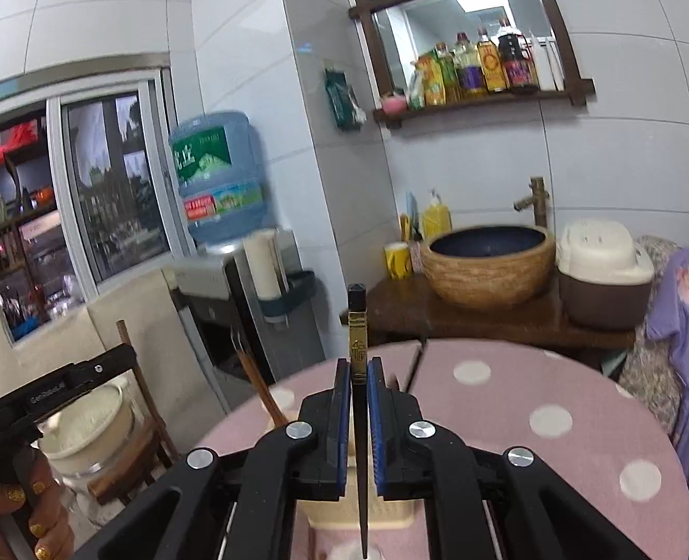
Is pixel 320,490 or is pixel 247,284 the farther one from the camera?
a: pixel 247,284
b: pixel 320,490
a
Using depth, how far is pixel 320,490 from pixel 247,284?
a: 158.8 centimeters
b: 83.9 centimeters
b
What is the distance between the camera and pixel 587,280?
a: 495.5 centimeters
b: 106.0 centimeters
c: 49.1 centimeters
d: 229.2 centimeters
c
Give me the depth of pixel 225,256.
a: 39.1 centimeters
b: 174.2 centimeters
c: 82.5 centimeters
c
